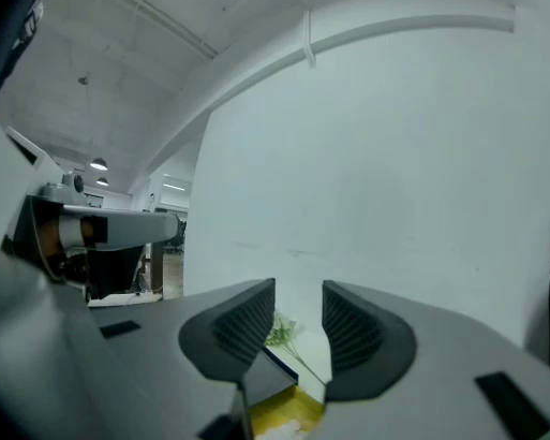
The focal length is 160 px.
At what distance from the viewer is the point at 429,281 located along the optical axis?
1.046ft

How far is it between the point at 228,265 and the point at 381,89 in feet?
3.48

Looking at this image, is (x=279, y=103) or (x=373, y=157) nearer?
(x=373, y=157)

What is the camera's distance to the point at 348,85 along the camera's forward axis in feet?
1.65

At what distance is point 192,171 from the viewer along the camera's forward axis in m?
4.36

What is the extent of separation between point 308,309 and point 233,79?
162.4cm

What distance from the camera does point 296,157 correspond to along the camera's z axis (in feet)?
2.09

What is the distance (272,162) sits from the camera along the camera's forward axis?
715 mm

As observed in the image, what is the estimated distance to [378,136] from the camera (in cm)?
43.1

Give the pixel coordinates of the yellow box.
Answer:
(278, 413)

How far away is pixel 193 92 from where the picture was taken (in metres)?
1.73

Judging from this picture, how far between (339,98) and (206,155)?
102.0 centimetres

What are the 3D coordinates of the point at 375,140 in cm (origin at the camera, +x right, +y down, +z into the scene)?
(33.7, -26.7, 43.8)

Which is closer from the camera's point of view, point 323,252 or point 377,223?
point 377,223

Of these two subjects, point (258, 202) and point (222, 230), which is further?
point (222, 230)

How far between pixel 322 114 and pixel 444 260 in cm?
68.8

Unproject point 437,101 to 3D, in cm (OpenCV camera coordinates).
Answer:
(54.1, -39.2, 28.9)

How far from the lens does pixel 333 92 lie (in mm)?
545
